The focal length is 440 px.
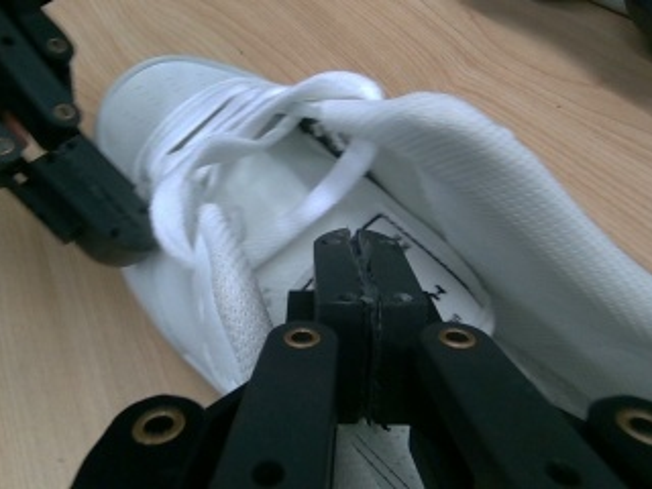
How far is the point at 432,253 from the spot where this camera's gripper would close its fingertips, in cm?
3.2

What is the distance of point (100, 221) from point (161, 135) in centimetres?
3.5

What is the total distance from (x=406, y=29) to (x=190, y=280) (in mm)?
203

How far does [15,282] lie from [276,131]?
177 mm

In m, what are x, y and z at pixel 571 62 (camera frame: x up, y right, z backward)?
(0.089, 0.120, -0.218)

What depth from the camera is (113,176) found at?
0.133m

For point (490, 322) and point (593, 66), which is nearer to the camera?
point (490, 322)

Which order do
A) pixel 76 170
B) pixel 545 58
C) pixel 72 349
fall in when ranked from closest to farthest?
pixel 76 170 → pixel 72 349 → pixel 545 58

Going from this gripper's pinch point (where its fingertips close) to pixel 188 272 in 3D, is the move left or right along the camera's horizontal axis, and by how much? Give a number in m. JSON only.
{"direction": "left", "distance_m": 0.048}

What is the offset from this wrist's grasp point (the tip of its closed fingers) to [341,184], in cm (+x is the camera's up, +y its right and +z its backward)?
(2.4, -0.2, -1.8)

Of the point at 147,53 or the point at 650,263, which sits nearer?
the point at 650,263

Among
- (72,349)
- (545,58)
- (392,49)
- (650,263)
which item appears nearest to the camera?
(650,263)

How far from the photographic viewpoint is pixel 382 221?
0.138 m

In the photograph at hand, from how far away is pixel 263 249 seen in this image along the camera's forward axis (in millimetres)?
130

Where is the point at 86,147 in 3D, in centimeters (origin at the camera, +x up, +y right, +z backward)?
(2.9, -7.1, -13.0)

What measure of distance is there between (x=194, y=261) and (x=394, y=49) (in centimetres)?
19.2

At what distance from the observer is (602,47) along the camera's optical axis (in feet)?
0.715

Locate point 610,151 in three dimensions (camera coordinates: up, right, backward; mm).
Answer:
(39, 120, -188)

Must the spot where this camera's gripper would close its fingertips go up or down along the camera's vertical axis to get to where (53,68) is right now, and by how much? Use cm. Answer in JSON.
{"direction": "up", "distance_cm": 6.2}

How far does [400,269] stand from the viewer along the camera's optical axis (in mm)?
90

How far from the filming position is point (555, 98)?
0.685ft

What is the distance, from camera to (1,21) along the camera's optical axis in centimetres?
12.5

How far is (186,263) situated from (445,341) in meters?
0.078

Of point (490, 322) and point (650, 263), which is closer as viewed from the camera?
point (490, 322)

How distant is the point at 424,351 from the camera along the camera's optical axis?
6.9 cm

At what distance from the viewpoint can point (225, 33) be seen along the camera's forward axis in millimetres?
295

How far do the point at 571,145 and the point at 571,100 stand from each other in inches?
1.08
